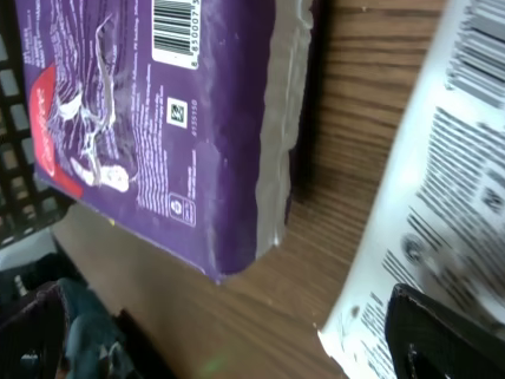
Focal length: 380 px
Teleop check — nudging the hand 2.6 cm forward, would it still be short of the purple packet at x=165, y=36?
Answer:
yes
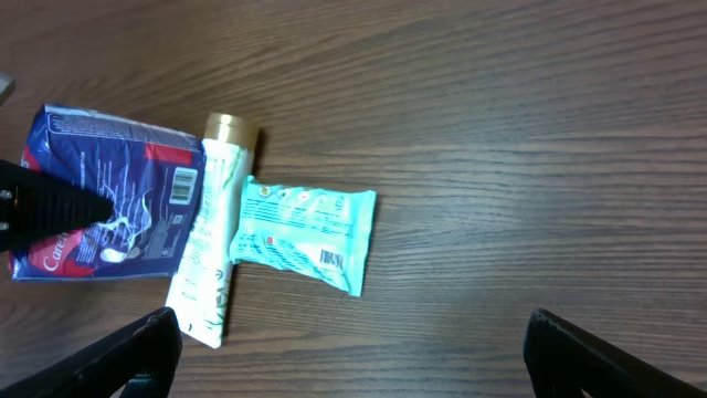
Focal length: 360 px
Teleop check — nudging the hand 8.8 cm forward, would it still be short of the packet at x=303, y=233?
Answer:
yes
